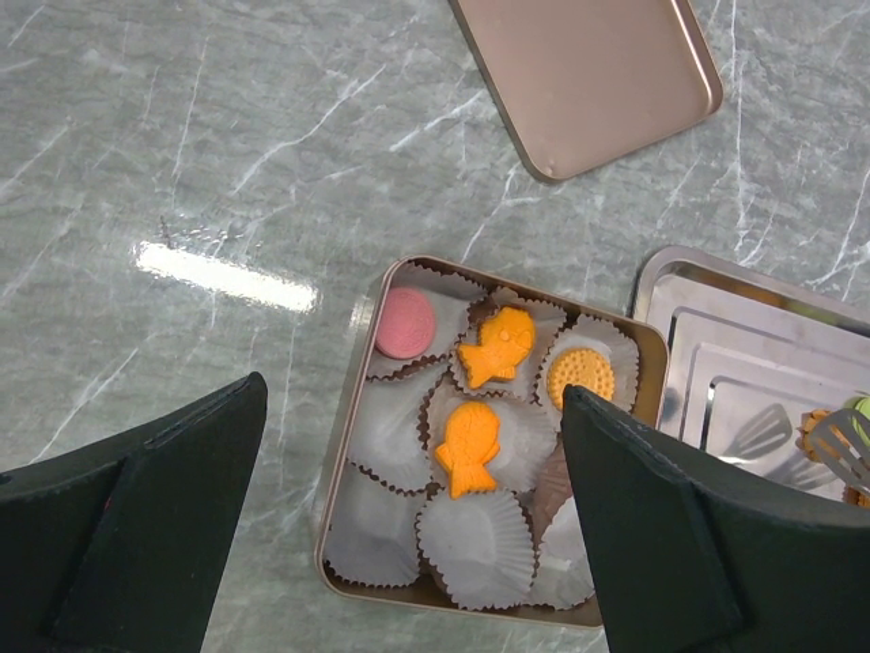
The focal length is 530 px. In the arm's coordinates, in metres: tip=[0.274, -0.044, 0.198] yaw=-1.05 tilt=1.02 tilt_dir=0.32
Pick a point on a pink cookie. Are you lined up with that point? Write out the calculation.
Pink cookie: pixel (405, 329)
Where the gripper would land if lowered straight down: (333, 388)
Gap right in the picture ≈ 0.040 m
Gap up in the picture ≈ 0.036 m
Picture right, in the arm's axes = (cos(yaw), sin(yaw)) = (cos(-1.05), sin(-1.05)) = (0.498, -0.867)
Picture up, in the arm's axes = (-sin(yaw), cos(yaw)) = (0.867, 0.498)
Move = gap right × picture right + gap up × picture up = 0.040 × (0.498, -0.867) + 0.036 × (0.867, 0.498) = (0.051, -0.017) m
Target = tip + move = (0.274, -0.044) + (0.051, -0.017) = (0.325, -0.061) m
Length of the move = √(0.051² + (-0.017)²) = 0.054 m
Lined up (within 0.02 m)? 0.054 ≥ 0.02, so no
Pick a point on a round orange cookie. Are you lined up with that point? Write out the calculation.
Round orange cookie: pixel (585, 367)
Where the gripper would land if lowered straight down: (333, 388)
Gap right in the picture ≈ 0.166 m
Gap up in the picture ≈ 0.016 m
Picture right, in the arm's axes = (cos(yaw), sin(yaw)) = (cos(-1.05), sin(-1.05)) = (0.498, -0.867)
Picture up, in the arm's axes = (-sin(yaw), cos(yaw)) = (0.867, 0.498)
Move = gap right × picture right + gap up × picture up = 0.166 × (0.498, -0.867) + 0.016 × (0.867, 0.498) = (0.097, -0.136) m
Target = tip + move = (0.274, -0.044) + (0.097, -0.136) = (0.371, -0.180) m
Length of the move = √(0.097² + (-0.136)²) = 0.167 m
Lined up (within 0.02 m)? 0.167 ≥ 0.02, so no
